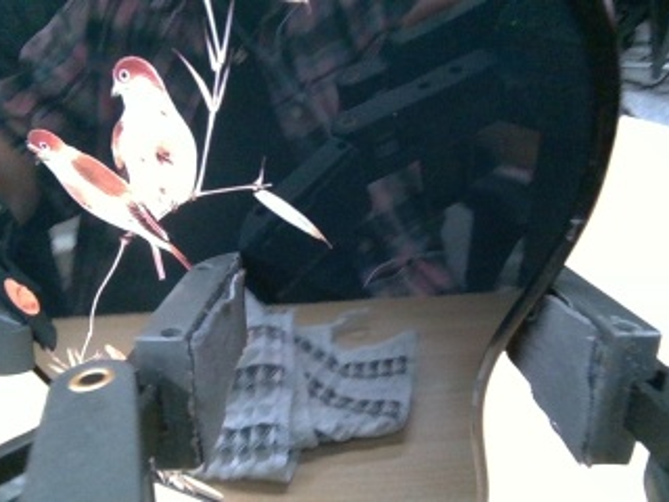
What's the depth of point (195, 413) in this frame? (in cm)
6.9 cm
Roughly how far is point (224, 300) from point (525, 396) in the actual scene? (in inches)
7.7 in
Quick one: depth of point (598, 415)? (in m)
0.070 m
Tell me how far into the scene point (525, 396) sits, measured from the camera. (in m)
0.227 m
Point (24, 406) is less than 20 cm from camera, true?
no
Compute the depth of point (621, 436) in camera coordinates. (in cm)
7.0 cm
